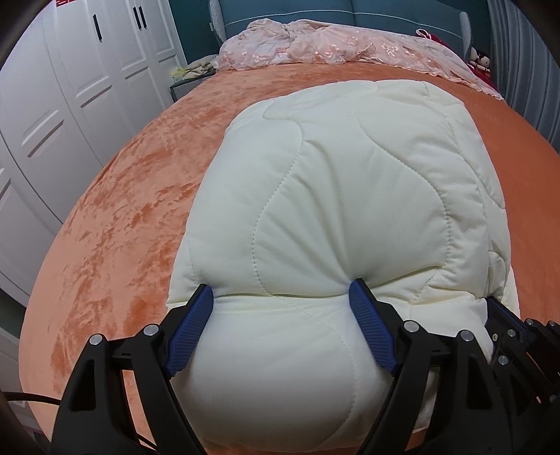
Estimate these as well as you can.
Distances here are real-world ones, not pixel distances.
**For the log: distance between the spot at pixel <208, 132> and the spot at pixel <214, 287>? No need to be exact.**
Looks like 0.37 m.

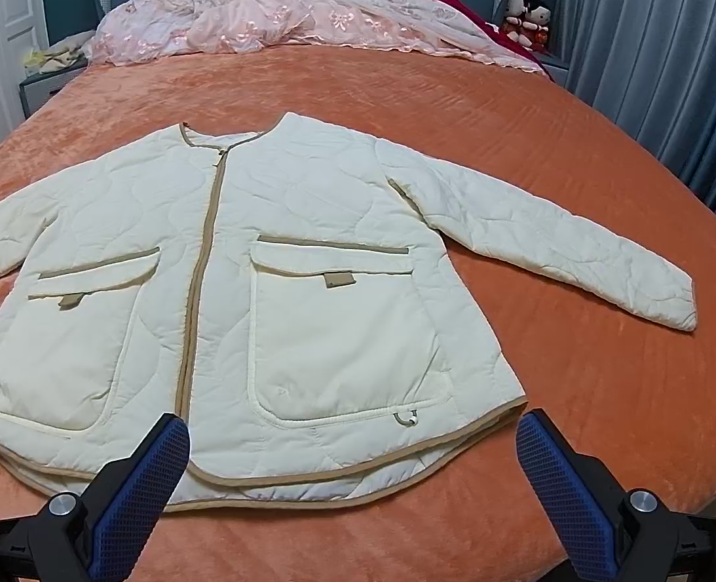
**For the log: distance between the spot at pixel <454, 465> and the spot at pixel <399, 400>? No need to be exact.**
Looks like 0.06 m.

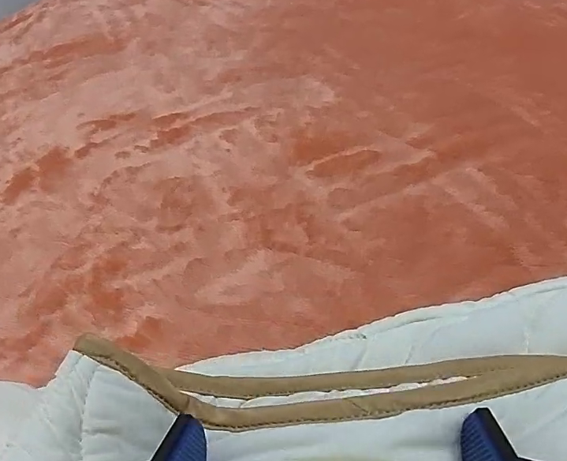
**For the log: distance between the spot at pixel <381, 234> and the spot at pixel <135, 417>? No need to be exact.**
Looks like 0.11 m.

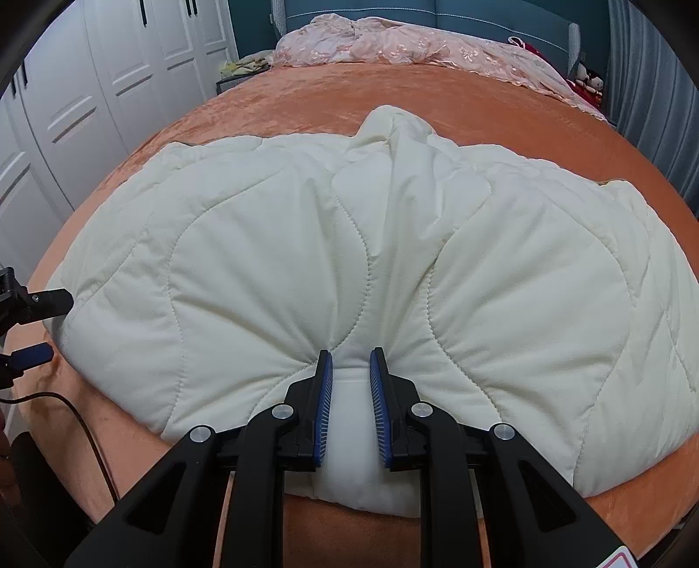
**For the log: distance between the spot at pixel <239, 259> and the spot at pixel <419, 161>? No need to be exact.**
Looks like 0.11 m.

